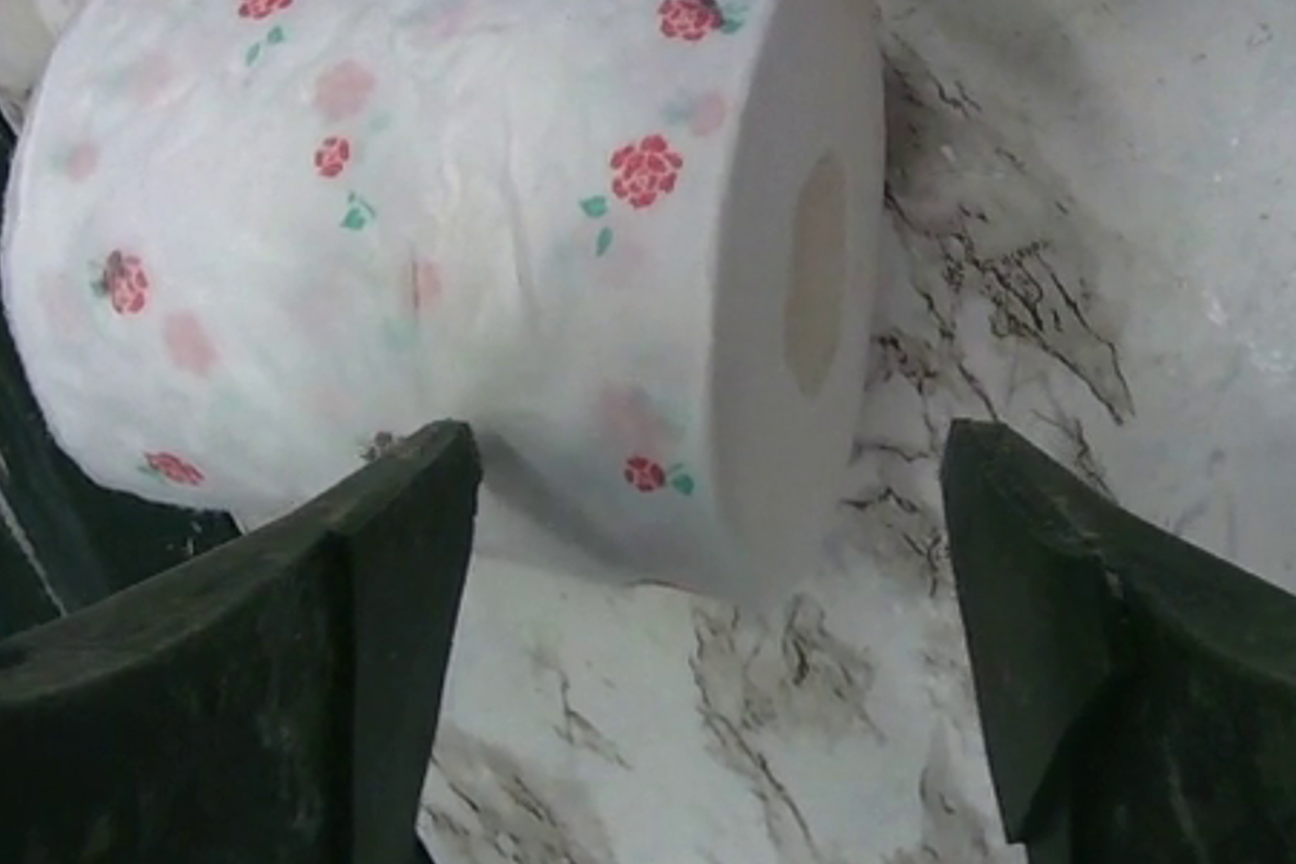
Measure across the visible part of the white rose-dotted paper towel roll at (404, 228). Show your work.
Actual size ≈ 14.3 cm
Opposite edges: (5, 189), (874, 274)
Apparent size = sqrt((874 - 5)^2 + (274 - 189)^2) = 873 px
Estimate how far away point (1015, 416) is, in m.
0.229
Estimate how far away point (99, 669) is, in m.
0.072
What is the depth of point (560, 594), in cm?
26.6
